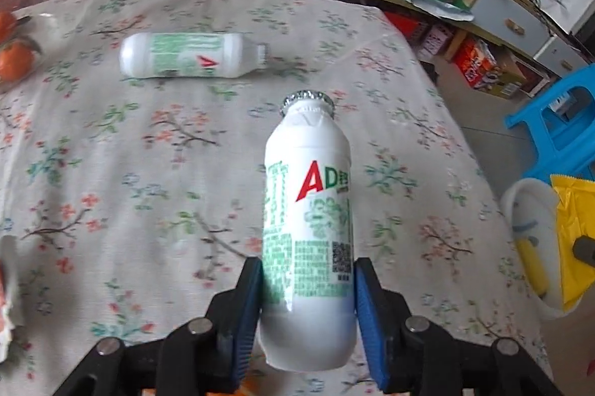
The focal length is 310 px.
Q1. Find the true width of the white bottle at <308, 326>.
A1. 3.2 centimeters

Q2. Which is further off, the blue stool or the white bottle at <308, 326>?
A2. the blue stool

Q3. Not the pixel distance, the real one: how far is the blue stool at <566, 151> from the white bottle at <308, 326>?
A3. 103.8 centimeters

